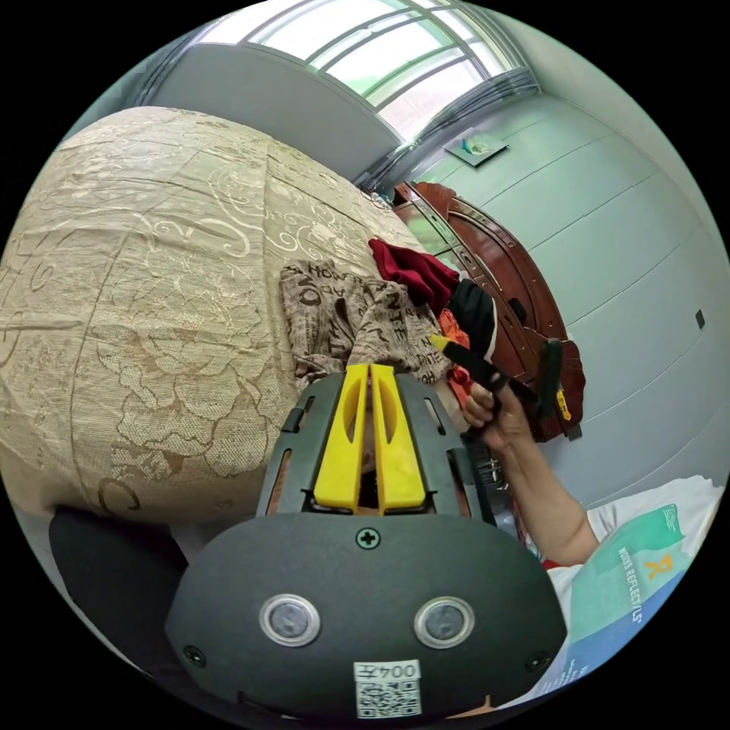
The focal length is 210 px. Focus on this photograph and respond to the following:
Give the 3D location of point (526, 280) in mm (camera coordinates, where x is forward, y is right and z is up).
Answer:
(1144, 1071, 616)

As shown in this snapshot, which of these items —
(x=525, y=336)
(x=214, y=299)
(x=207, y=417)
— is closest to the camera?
(x=207, y=417)

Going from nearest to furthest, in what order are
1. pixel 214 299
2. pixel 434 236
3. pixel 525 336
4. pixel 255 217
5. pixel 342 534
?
pixel 342 534 < pixel 214 299 < pixel 255 217 < pixel 525 336 < pixel 434 236

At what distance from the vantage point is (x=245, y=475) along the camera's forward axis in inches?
7.72

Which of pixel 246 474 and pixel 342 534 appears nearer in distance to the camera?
pixel 342 534

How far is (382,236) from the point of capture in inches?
40.46

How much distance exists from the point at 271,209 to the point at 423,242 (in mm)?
1326

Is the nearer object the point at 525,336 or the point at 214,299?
the point at 214,299

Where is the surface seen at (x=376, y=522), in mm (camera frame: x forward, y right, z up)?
(50, 2, -41)

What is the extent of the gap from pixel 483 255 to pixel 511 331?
0.68 meters

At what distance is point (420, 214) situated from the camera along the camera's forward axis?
4.979 feet

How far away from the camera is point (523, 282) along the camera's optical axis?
115.7 cm

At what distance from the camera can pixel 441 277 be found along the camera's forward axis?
798mm

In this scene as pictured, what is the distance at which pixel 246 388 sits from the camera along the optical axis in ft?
0.76

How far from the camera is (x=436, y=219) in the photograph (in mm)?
1446

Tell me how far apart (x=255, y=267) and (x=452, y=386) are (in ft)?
2.09

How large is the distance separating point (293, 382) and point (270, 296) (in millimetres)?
154

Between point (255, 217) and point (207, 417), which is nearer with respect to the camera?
point (207, 417)

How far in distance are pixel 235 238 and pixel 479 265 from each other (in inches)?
56.89

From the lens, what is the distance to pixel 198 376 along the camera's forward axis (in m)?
0.19

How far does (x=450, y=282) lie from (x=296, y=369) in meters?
0.79

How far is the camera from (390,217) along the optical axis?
4.777 feet

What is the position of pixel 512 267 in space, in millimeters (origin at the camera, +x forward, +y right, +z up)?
(1202, 1007, 734)
